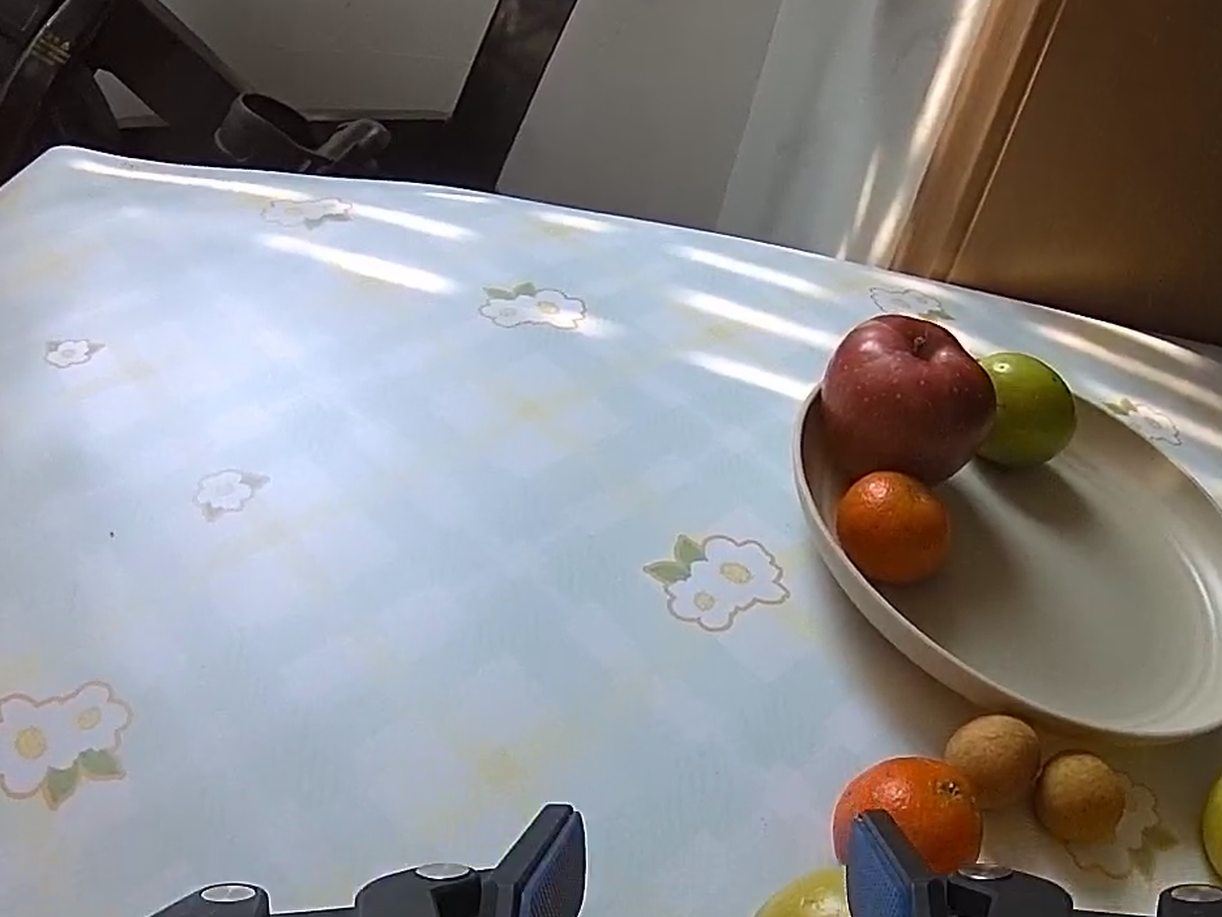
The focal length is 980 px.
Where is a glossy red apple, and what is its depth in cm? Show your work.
Position in the image: (906, 395)
Endpoints: (820, 395), (994, 403)
Apparent span = sqrt((994 - 820)**2 + (403 - 395)**2) = 174 px
Real span ~ 6.1 cm
Distance = focal length * real span / apparent span = 980 * 6.1 / 174 = 34.4 cm
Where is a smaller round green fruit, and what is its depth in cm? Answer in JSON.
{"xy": [1037, 412], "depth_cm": 36.6}
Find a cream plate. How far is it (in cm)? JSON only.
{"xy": [1094, 595], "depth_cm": 34.9}
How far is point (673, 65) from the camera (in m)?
0.993
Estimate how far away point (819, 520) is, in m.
0.300
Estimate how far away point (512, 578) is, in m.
0.291
